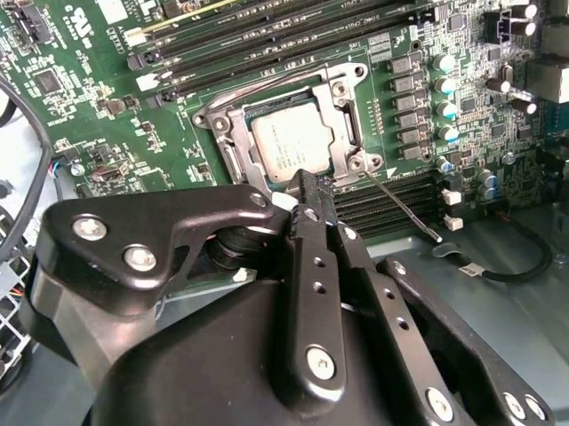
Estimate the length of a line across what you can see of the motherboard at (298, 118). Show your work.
Physical span: about 30.1 cm
Edge pixels: (41, 118), (550, 118)
Span in the image = 550 - 41 = 509 px
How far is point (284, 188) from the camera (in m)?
0.23
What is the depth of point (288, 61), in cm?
18.9
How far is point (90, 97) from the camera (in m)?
0.20
